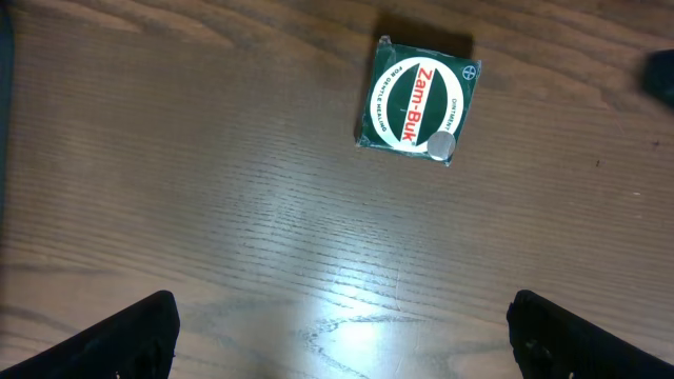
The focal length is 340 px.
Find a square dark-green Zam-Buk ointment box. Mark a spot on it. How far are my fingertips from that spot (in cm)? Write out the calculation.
Where the fingertips would meet: at (337, 311), depth: about 9.5 cm
Square dark-green Zam-Buk ointment box: at (424, 80), depth: about 19.9 cm
Ahead = object depth - fingertip depth = 19.9 - 9.5 = 10.4 cm
Right of the fingertips: about 5.0 cm
Down from the fingertips: about -9.8 cm
Straight-line distance = sqrt(ahead^2 + right^2 + down^2) = sqrt(10.4^2 + 5.0^2 + (-9.8)^2) = 15.1 cm
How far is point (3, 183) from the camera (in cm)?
24.9
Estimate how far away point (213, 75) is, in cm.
22.4
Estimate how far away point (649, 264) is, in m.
0.256
